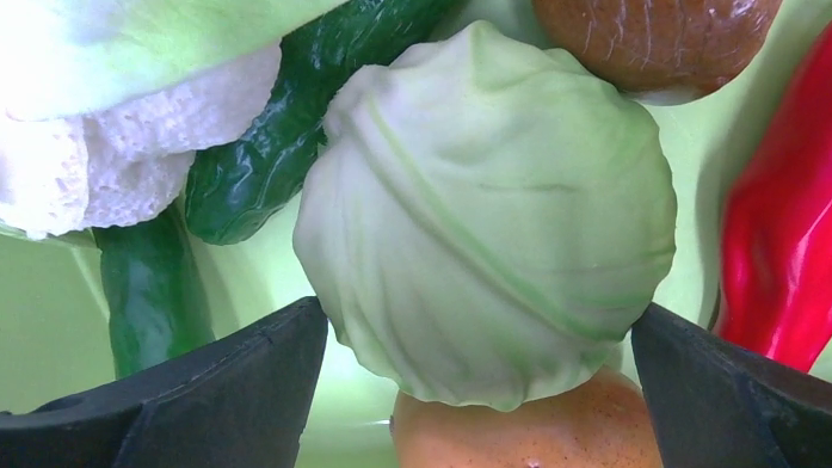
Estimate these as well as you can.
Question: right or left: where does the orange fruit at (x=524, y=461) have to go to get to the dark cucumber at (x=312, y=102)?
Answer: left

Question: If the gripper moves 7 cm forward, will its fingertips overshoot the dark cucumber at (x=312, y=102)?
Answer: Yes.

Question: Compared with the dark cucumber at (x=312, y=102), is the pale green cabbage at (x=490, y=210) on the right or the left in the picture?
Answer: right

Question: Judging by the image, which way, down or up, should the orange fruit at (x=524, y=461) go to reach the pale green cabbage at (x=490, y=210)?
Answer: up

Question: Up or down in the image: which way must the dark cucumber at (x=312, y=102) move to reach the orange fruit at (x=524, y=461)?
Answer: down

